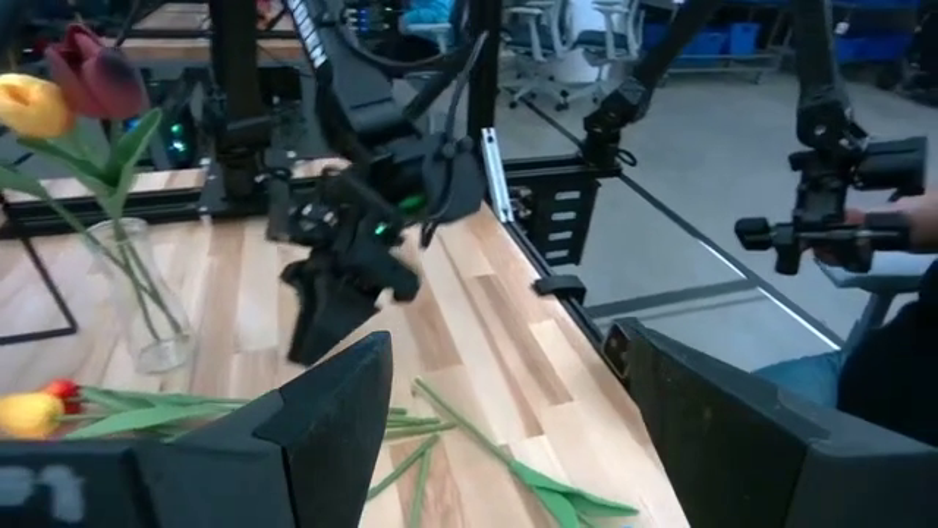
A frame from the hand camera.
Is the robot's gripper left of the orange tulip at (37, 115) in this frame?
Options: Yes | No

No

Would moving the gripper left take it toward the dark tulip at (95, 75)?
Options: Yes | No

Yes

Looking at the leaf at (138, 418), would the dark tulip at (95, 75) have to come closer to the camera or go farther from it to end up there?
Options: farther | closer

farther

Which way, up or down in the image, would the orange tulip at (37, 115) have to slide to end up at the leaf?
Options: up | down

down

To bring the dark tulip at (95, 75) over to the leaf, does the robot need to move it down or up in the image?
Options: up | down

down

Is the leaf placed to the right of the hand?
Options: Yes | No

No

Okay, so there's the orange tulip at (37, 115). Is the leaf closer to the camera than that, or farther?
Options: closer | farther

farther

